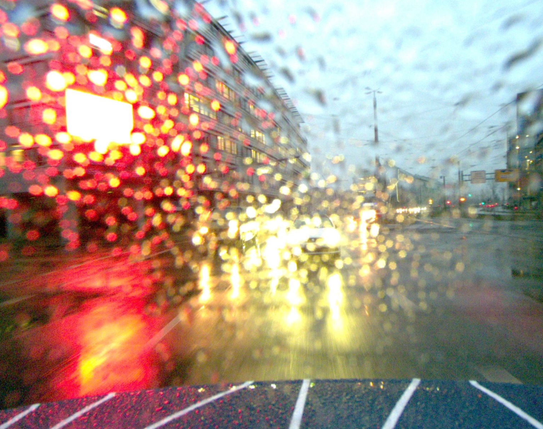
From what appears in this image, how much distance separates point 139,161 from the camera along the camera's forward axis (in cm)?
2997

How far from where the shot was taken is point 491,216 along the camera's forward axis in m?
32.5

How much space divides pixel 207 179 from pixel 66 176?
1293 centimetres

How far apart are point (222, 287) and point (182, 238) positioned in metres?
20.4

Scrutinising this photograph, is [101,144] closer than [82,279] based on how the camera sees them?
No

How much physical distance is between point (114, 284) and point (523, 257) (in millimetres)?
61645

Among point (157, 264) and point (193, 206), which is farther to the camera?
point (193, 206)

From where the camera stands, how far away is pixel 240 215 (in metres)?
15.6

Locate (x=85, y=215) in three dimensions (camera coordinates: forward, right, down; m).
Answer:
(31.37, -16.48, 0.09)

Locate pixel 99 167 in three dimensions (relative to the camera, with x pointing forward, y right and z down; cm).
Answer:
(2741, -1334, -371)

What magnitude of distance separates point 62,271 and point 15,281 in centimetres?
140

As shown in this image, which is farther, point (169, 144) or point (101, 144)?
point (169, 144)

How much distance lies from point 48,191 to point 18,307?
75.9ft

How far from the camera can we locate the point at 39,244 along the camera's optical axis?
24823 mm

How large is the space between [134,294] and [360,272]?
5345 millimetres

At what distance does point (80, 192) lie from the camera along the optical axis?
92.7ft

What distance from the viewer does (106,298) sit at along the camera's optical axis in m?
7.36

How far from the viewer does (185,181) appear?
3274 cm

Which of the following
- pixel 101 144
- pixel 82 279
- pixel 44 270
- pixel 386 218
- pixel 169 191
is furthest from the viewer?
pixel 386 218

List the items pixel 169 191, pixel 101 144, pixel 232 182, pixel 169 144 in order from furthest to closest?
pixel 232 182, pixel 169 191, pixel 169 144, pixel 101 144

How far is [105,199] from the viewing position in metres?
33.1

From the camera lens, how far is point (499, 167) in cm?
5077

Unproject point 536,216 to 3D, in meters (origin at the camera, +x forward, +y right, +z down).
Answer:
(26.35, 23.57, 0.22)
